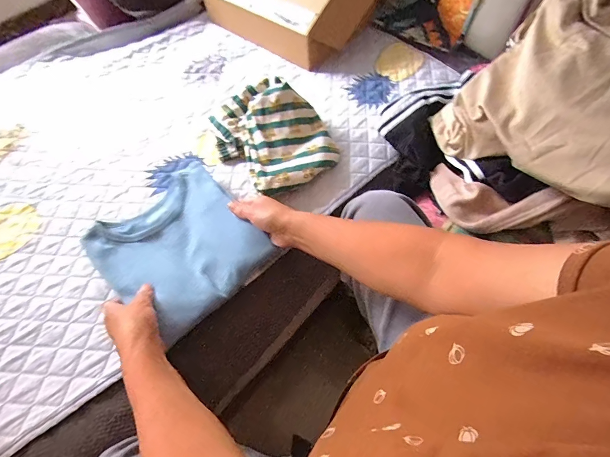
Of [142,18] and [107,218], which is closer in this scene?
[107,218]

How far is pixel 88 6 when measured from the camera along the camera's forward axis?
2.905 feet

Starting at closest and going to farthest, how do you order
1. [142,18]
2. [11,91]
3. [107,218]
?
1. [107,218]
2. [11,91]
3. [142,18]

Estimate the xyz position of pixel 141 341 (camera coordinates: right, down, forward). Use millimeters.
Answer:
(-191, 132, 411)

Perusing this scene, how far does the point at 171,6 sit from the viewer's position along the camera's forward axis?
0.92 m

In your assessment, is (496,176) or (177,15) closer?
(496,176)

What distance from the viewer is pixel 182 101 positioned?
2.564 ft

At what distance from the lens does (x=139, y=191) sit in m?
0.66

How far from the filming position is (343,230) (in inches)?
18.25

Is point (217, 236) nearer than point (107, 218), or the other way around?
point (217, 236)

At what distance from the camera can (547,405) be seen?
0.653 ft

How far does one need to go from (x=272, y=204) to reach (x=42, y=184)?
0.47m

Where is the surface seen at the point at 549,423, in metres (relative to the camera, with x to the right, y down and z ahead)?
(0.134, 0.107, 0.193)

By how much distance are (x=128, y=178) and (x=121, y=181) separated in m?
0.01

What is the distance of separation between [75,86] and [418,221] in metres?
0.84

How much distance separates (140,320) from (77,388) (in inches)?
6.03

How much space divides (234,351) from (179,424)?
22.8cm

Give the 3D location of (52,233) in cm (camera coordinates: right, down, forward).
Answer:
(-44.2, 0.9, 61.4)

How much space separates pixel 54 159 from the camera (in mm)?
702

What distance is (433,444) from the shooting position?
0.810 ft

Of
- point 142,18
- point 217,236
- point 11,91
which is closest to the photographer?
point 217,236

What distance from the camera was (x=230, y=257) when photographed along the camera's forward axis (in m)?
0.54

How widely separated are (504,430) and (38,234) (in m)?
0.72
